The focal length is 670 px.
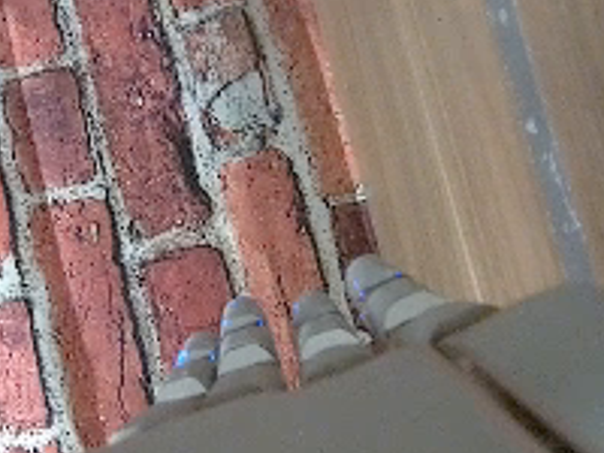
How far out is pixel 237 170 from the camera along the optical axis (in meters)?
0.48

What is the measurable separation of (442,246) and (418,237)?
3.8cm

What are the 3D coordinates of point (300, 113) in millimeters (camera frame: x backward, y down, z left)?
(-510, -76, 6)

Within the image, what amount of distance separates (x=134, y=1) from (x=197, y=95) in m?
0.08

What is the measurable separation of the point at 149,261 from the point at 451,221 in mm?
198

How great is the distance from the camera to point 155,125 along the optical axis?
473 millimetres

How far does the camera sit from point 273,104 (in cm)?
50.2

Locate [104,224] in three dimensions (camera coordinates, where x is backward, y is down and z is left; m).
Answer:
(-0.451, -0.001, 0.138)

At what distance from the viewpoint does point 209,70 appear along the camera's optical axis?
1.600ft

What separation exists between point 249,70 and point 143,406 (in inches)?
9.15

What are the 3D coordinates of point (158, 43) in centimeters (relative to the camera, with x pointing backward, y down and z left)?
(-48.3, -12.3, 10.6)

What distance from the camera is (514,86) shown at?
0.890 ft

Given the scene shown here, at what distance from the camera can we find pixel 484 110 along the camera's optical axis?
29.8 centimetres

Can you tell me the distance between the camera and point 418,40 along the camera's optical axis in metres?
0.35

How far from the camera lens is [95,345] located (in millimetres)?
435

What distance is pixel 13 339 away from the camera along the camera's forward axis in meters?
0.42

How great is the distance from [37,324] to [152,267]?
87 mm
